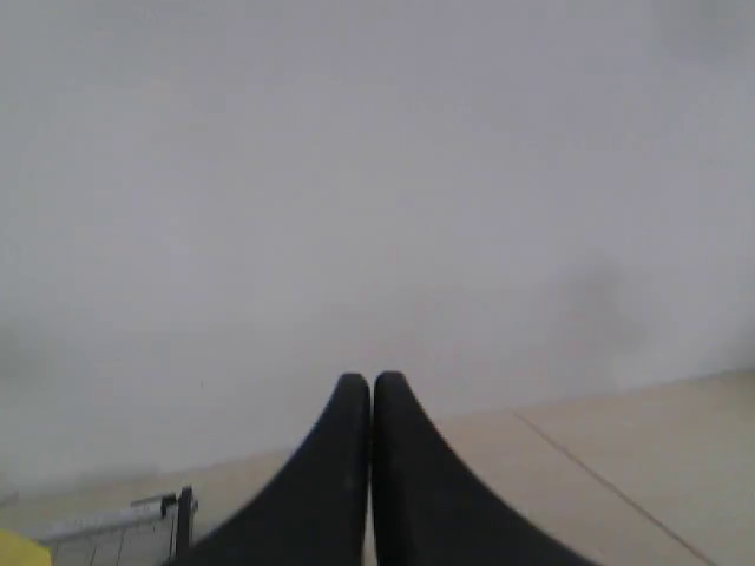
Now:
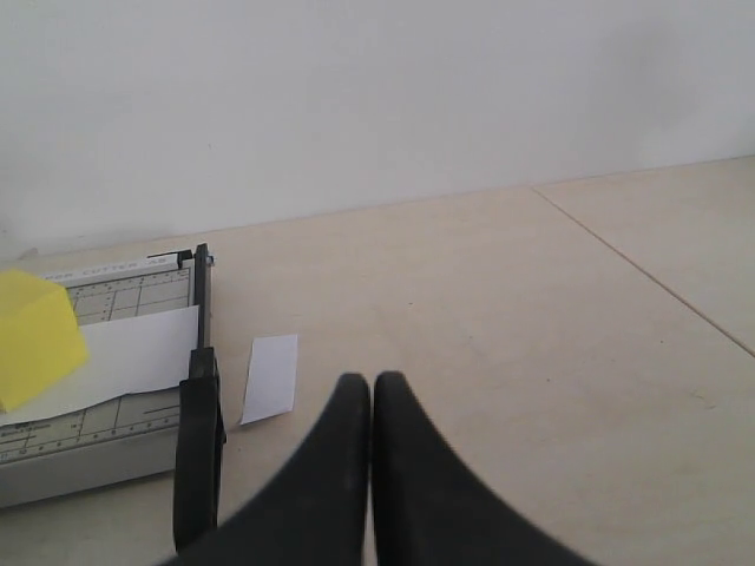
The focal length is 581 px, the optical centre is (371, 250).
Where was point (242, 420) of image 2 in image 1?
out of view
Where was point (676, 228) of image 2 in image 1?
[657, 452]
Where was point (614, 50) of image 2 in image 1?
[570, 284]
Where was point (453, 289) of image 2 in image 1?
hidden
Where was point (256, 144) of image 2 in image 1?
[247, 379]
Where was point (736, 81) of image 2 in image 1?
[687, 307]
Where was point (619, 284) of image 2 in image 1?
[608, 518]
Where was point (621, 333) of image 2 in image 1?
out of view
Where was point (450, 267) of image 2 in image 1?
hidden
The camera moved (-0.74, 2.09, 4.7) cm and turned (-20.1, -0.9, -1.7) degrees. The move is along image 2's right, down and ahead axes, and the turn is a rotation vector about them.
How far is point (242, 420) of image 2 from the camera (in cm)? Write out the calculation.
In image 1: out of view, so can't triangulate
Depth by eye ≈ 40.6 cm
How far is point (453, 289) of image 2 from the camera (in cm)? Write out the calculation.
In image 1: hidden, so can't triangulate
Depth by eye ≈ 53.9 cm
